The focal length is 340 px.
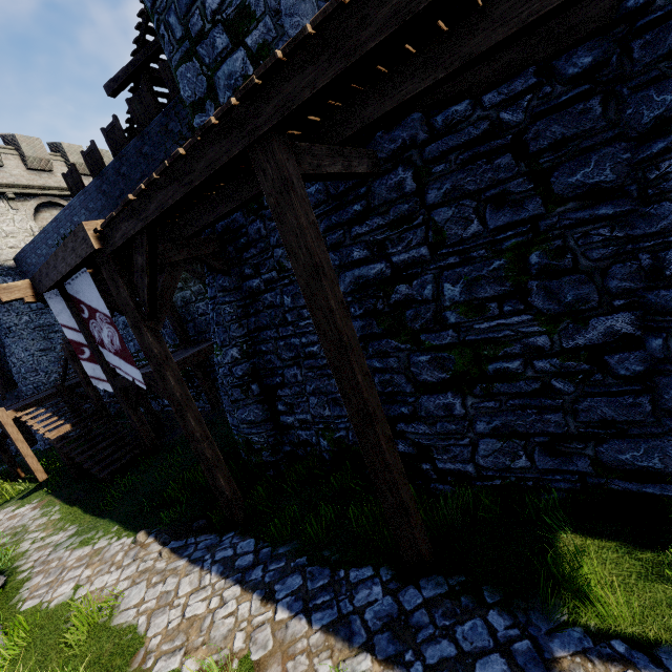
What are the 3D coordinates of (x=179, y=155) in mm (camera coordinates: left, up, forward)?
(1735, 1990, 3713)

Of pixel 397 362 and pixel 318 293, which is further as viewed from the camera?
pixel 397 362

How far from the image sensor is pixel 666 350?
3742 mm

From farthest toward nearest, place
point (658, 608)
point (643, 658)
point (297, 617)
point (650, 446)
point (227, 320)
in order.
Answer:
point (227, 320)
point (297, 617)
point (650, 446)
point (658, 608)
point (643, 658)

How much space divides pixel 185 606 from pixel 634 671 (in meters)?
5.55

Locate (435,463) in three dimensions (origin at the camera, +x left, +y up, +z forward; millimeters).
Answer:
(-1672, -2149, 5660)

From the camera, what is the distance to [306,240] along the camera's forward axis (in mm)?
3365

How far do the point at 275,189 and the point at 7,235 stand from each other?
75.8 ft

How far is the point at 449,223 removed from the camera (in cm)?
472

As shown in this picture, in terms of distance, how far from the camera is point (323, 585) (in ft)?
15.5

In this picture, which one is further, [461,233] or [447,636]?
[461,233]

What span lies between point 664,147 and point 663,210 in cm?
62

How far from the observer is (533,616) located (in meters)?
3.55

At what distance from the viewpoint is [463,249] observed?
15.6 ft

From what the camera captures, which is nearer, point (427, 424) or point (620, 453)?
point (620, 453)

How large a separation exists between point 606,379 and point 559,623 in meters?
2.71

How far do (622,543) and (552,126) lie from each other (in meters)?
4.94

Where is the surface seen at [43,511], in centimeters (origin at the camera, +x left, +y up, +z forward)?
(902, -543, 1037)

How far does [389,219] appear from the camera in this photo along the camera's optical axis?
5188mm

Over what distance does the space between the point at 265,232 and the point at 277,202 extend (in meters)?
3.58

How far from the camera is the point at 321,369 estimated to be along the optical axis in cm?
668

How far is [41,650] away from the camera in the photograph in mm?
5344

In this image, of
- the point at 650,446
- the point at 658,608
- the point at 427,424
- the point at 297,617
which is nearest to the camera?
the point at 658,608
